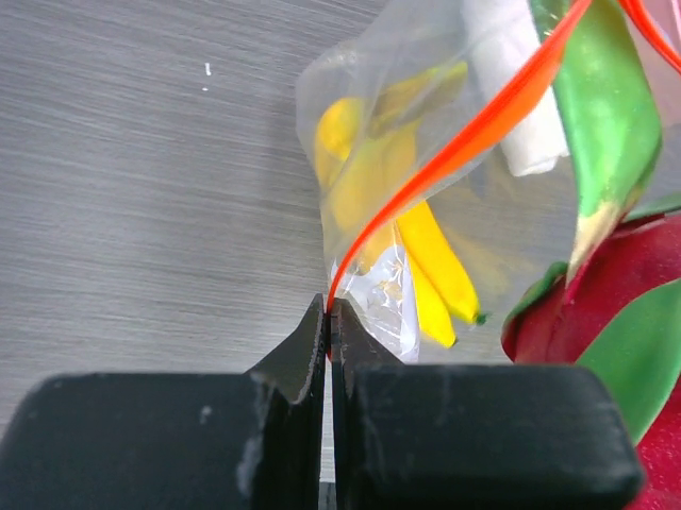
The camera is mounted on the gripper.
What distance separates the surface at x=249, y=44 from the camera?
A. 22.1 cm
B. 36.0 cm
B. 36.0 cm
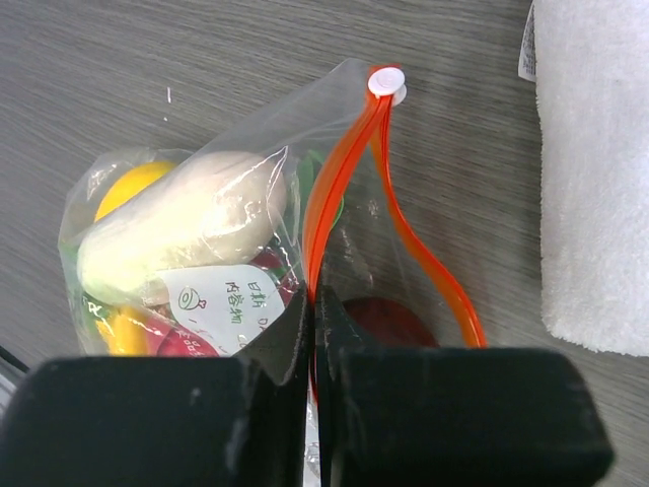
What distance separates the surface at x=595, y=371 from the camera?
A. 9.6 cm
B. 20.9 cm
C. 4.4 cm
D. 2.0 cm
B. 20.9 cm
